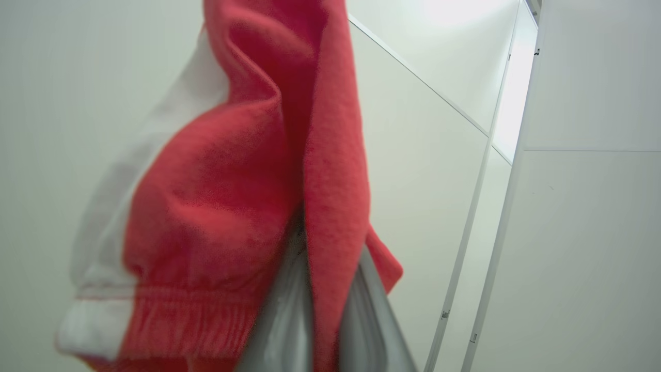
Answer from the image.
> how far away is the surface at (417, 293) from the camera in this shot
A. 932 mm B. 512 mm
A. 932 mm
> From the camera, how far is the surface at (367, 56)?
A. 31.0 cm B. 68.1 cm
B. 68.1 cm
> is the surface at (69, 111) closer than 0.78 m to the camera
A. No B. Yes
B. Yes
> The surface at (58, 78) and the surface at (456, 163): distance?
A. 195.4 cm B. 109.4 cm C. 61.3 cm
B. 109.4 cm
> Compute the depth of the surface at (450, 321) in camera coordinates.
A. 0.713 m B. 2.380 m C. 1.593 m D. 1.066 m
D. 1.066 m
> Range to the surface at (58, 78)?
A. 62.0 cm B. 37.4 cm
B. 37.4 cm
